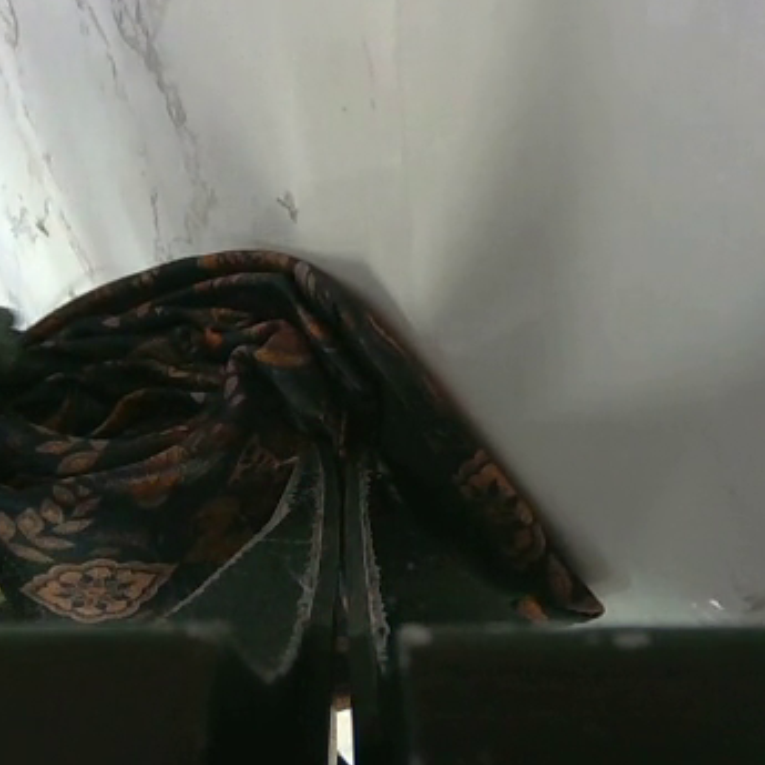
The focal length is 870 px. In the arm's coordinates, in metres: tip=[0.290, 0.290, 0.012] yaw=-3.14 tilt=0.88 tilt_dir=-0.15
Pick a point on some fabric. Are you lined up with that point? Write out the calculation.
Fabric: pixel (120, 464)
Going straight down, the gripper lands at: (376, 446)
Offset right in the image ≈ -0.018 m
Offset up in the image ≈ 0.010 m (measured parallel to the ground, though from here the point appears below the landing spot)
Image right, in the arm's axes = (cos(yaw), sin(yaw)) = (cos(-3.14), sin(-3.14)) = (-1.000, -0.002)
Image up, in the arm's axes = (-sin(yaw), cos(yaw)) = (0.002, -1.000)
Move = offset right × image right + offset up × image up = -0.018 × (-1.000, -0.002) + 0.010 × (0.002, -1.000) = (0.018, -0.010) m
Goal = tip + move = (0.290, 0.290) + (0.018, -0.010) = (0.308, 0.280) m
Length of the move = √(0.018² + (-0.010)²) = 0.021 m
Lined up (within 0.02 m)? 0.021 ≥ 0.02, so no
